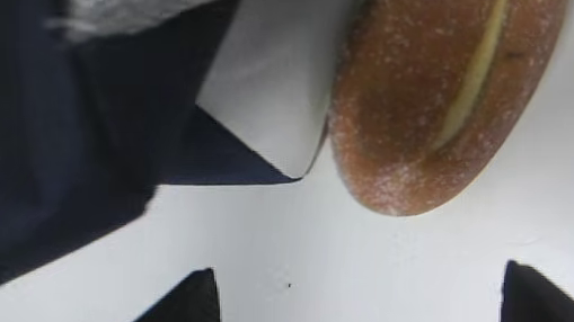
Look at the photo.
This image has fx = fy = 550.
**Question:** how far left or right do the fingers have to go to be in line with the bread near x=451, y=65
Answer in cm.
**Answer:** Around 3.0 centimeters to the right.

**Question:** Tool tip moves 4.7 centimeters along its heading. Still short of the bread near x=451, y=65 afterwards?
**Answer:** Yes

**Question:** gripper cam: up or down to line up with the bread near x=451, y=65?
**Answer:** Looks like up.

